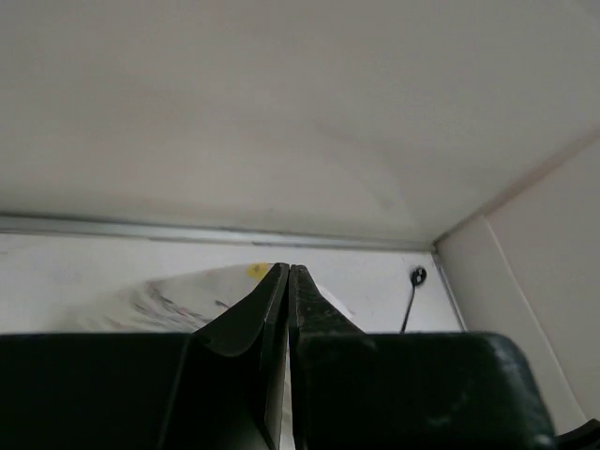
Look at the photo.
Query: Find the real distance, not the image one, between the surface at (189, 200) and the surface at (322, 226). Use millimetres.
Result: About 300 millimetres apart.
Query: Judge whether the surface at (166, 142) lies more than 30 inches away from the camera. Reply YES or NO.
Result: NO.
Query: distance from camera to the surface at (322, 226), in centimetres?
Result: Roughly 79 centimetres.
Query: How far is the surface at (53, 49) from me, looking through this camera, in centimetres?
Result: It's roughly 35 centimetres from the lens.
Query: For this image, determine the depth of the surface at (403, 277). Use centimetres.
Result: I'd estimate 88 centimetres.
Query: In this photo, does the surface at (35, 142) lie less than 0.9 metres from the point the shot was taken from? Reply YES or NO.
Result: YES.
